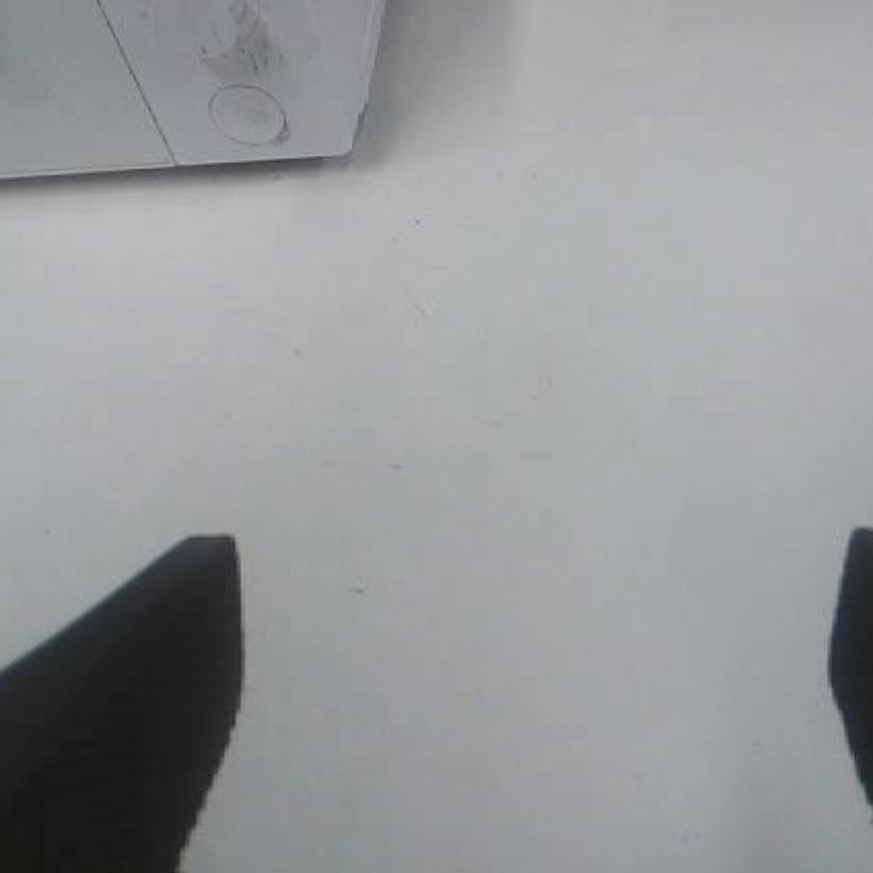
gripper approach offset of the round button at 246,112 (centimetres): 41.1
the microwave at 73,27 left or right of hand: left
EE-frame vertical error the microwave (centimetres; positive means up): 3.7
